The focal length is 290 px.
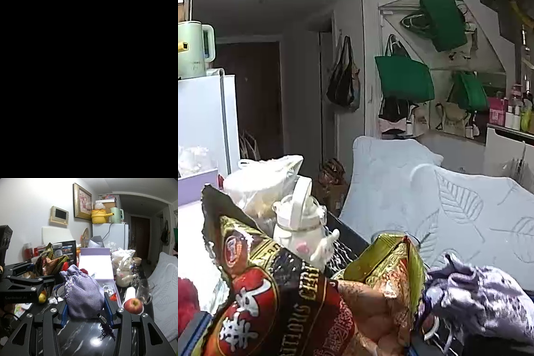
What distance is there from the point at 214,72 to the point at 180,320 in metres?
1.047

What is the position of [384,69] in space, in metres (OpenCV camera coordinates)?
(0.225, -0.771, 1.949)

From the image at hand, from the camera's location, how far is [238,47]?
11.215 ft

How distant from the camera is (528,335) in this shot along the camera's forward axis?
0.098m

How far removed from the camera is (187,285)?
31.0 centimetres

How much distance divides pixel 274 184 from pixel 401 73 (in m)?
1.680

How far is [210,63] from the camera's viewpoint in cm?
109.7

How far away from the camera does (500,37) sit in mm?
1651

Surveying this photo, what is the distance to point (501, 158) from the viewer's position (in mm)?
1649

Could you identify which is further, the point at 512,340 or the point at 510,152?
the point at 510,152

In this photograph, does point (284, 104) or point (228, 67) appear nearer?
point (228, 67)

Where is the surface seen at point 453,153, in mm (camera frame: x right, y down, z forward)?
(860, -246, 2445)

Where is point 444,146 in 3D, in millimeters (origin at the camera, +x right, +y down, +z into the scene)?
(799, -306, 2514)

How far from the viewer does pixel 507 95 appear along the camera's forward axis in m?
1.810

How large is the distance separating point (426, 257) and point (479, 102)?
7.057 ft

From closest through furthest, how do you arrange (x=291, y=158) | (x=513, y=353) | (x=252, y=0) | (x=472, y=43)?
(x=513, y=353)
(x=291, y=158)
(x=252, y=0)
(x=472, y=43)

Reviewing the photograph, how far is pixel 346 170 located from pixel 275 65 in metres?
2.055

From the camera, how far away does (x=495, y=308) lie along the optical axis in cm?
10.2

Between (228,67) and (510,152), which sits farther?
(228,67)

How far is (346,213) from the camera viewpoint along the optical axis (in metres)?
1.144

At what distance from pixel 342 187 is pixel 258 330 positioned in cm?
256.9

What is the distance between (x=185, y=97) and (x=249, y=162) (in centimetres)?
56.1

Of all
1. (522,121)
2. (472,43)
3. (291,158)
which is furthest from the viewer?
(472,43)
